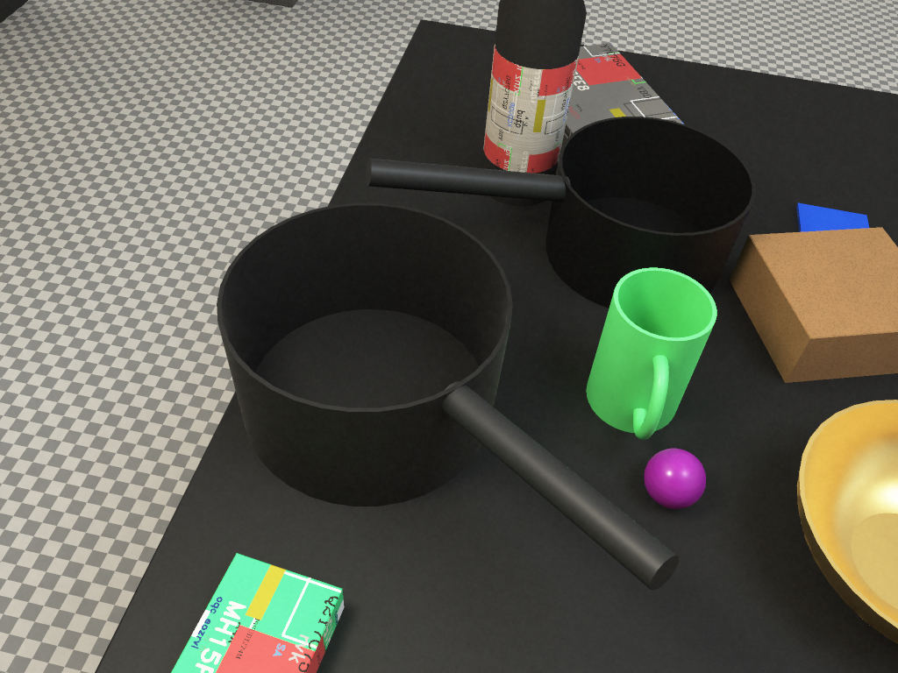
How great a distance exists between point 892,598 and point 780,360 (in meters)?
0.206

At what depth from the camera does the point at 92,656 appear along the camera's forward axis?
3.917 feet

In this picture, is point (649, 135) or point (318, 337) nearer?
point (318, 337)

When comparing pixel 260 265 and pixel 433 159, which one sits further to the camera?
pixel 433 159

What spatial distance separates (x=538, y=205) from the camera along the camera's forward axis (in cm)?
82.0

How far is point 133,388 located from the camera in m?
1.526

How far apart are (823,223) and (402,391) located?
474 mm

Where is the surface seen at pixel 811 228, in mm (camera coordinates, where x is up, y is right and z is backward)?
(108, 360, -813)

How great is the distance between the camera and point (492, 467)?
60.7cm

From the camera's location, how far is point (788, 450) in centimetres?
63.3

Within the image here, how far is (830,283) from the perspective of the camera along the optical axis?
682 mm

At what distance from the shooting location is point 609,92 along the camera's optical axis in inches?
35.23

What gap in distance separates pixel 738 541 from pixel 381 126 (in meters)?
0.566

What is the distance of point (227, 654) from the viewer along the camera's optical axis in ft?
1.560

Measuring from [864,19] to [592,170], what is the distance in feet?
8.122

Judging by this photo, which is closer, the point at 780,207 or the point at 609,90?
the point at 780,207

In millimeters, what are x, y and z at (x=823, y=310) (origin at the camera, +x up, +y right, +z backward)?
(21, 302, -660)
